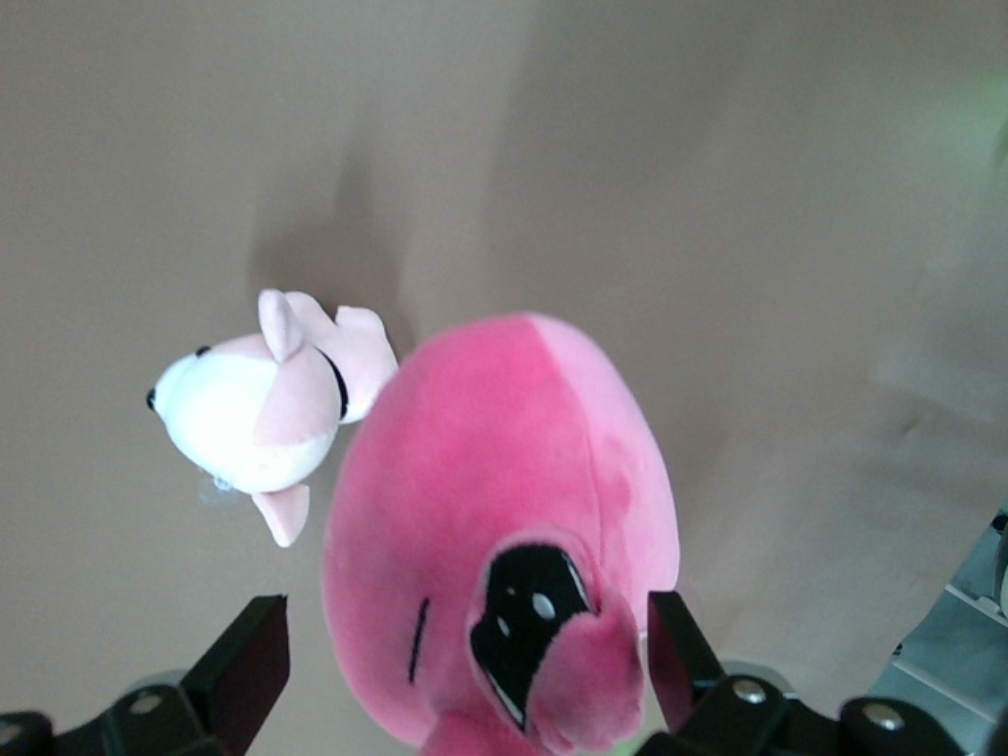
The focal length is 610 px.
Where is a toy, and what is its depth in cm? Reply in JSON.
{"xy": [501, 536], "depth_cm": 16.4}
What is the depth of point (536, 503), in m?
0.171
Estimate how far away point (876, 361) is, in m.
0.586
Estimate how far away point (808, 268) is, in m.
0.543
